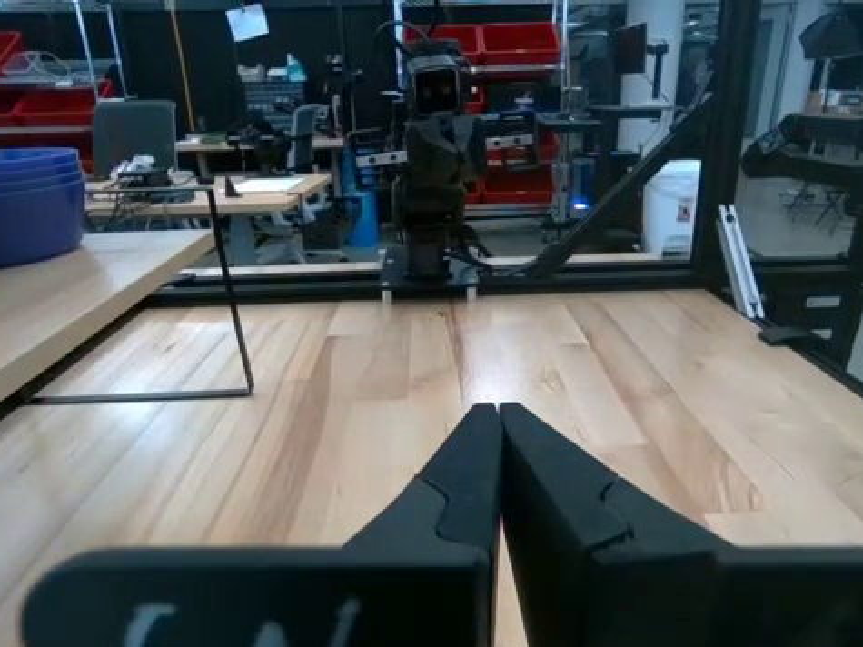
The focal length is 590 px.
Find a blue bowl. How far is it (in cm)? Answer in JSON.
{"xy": [26, 224], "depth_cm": 37.2}
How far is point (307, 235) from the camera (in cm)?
257.1
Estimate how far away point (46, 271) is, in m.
0.366
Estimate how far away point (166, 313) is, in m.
0.733
